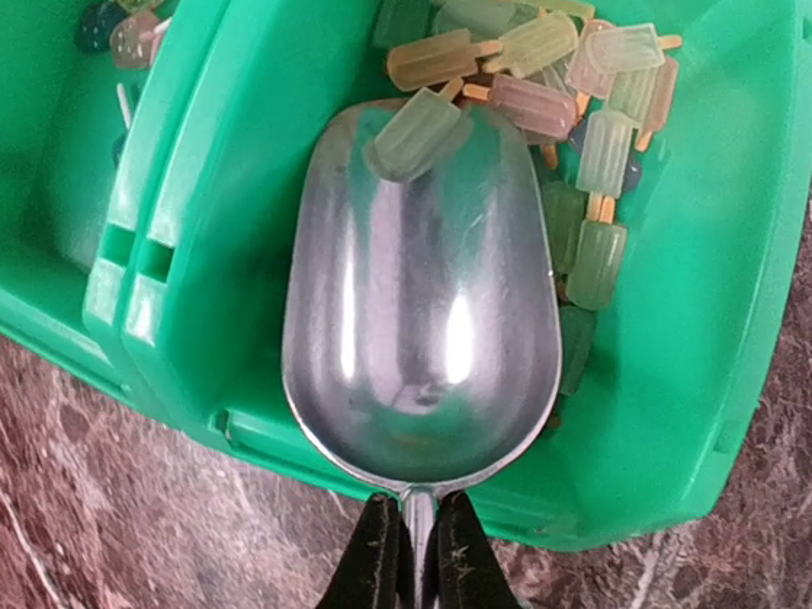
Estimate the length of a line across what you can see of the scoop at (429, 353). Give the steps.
Actual size ≈ 5.6 cm
Endpoints: (283, 353), (559, 353)
Size in the image = 559 − 283 = 276 px
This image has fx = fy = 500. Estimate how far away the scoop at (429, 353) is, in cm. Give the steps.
Distance from the camera = focal length × actual size / size in the image = 500 × 5.6 / 276 = 10.1 cm
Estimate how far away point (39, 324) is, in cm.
11.7
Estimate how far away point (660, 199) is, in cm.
13.3
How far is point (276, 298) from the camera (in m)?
0.14
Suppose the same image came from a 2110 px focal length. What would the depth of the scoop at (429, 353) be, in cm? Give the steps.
Distance from the camera = focal length × actual size / size in the image = 2110 × 5.6 / 276 = 42.8 cm
